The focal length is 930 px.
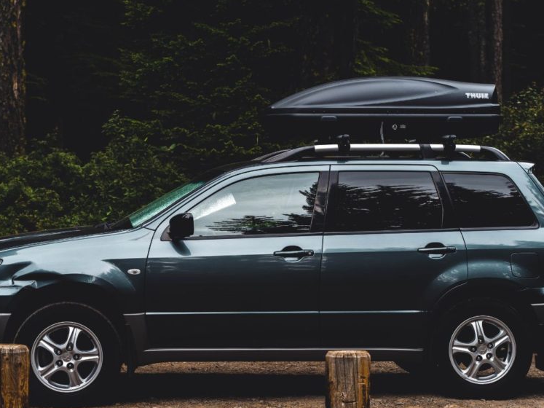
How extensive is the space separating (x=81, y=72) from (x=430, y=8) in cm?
1231

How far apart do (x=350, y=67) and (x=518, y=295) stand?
23.8 feet

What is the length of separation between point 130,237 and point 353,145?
1.92 m

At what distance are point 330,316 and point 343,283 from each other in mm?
271

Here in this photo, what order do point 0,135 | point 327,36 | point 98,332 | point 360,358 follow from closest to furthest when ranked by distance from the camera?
point 360,358
point 98,332
point 327,36
point 0,135

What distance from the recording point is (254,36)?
17.5 m

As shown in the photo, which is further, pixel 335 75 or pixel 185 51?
pixel 185 51

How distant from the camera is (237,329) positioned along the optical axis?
692cm

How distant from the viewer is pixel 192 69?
57.1ft

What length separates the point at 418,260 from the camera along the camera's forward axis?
709 cm

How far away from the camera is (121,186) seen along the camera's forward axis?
1464 centimetres

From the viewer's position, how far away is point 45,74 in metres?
33.1

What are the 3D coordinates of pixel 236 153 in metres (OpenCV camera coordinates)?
(-0.63, -0.89, 16.40)

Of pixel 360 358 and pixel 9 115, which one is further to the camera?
pixel 9 115

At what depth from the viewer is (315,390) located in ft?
25.2

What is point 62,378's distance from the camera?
6.83 metres

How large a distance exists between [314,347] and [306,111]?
1955mm

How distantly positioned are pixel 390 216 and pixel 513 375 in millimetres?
1541

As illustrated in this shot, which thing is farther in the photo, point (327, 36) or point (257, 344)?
point (327, 36)

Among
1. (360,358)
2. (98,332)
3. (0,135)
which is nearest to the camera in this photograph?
(360,358)

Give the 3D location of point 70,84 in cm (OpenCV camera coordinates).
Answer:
(-725, -428, 3353)

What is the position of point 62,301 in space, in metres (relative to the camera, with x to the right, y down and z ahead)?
(-1.54, 0.72, 6.85)

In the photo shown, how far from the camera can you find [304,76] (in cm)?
1374
